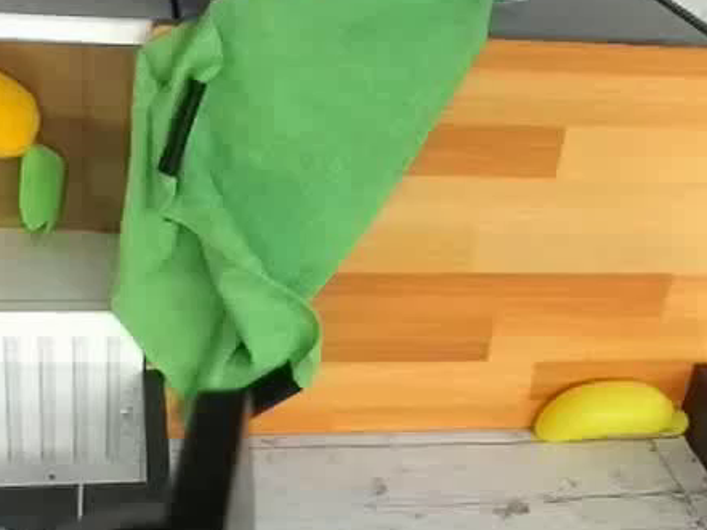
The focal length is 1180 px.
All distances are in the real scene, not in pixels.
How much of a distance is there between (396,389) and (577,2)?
25.9cm

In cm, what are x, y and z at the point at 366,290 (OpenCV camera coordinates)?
(0.7, 1.5, 66.5)

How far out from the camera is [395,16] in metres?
0.590

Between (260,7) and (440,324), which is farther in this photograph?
(440,324)

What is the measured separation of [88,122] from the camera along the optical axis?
0.694 m

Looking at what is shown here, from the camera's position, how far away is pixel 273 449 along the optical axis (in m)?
0.688

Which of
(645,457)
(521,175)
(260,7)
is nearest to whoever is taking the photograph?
(260,7)

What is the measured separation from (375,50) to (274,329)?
0.149 m

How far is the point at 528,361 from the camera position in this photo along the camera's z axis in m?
0.703

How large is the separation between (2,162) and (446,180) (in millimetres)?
264

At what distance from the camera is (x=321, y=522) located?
0.632 meters

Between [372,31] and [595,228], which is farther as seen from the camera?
[595,228]

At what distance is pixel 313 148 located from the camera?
1.961 ft

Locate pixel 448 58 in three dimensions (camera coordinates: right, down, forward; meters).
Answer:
(0.048, -0.104, 0.594)

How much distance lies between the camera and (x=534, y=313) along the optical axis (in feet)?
2.256

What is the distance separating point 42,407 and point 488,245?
26.9 cm

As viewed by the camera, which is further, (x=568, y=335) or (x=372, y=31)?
(x=568, y=335)

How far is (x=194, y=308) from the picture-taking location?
0.647 meters

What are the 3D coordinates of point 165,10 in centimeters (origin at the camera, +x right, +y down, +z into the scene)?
(-9.7, -13.2, 61.4)

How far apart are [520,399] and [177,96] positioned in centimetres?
28.3

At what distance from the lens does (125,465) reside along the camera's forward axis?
0.695 meters

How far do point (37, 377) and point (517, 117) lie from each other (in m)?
0.301

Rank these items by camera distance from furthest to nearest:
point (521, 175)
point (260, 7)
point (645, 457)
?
point (645, 457) → point (521, 175) → point (260, 7)
